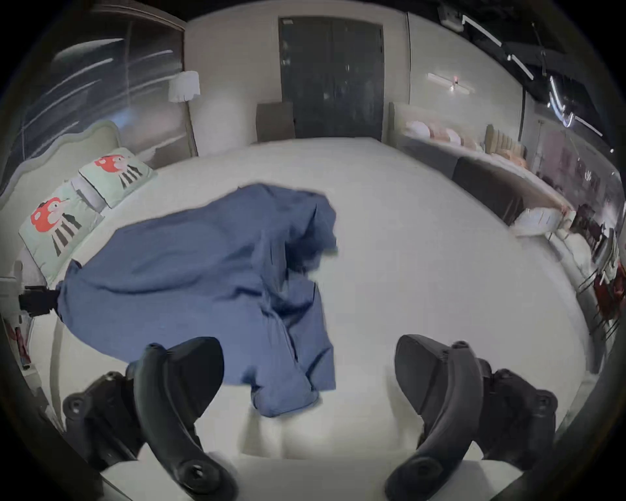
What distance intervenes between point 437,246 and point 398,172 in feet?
1.17

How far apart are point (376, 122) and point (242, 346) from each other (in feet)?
10.16

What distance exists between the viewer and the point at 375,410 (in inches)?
4.04

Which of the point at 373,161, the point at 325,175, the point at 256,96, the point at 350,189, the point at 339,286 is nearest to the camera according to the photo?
the point at 339,286

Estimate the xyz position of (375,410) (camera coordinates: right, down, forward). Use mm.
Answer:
(47, 122, 102)

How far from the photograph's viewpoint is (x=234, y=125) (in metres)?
2.02

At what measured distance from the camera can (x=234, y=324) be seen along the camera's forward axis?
16.1 centimetres

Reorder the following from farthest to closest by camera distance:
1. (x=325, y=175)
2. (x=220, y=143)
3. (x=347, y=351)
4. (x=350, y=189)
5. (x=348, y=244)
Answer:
(x=220, y=143), (x=325, y=175), (x=350, y=189), (x=348, y=244), (x=347, y=351)

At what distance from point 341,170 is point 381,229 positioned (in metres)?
0.31

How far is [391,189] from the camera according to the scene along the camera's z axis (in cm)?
40.3

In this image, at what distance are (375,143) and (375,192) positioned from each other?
2.587 feet

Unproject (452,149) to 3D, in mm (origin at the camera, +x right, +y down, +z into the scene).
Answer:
(1324, -968, 1264)

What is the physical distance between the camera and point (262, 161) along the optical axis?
0.64 meters

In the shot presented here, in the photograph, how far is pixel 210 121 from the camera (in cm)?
190.0

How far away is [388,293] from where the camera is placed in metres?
0.19

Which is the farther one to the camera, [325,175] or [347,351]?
[325,175]

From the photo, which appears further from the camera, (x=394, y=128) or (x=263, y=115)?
(x=394, y=128)

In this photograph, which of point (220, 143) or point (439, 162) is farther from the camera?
point (220, 143)

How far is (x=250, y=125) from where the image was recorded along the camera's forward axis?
6.813ft

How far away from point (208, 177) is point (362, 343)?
66.7cm

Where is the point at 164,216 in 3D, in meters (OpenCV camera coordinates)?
(-0.357, -0.085, 0.349)

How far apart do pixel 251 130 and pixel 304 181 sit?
240.0 centimetres

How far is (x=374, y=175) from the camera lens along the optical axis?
1.554 feet
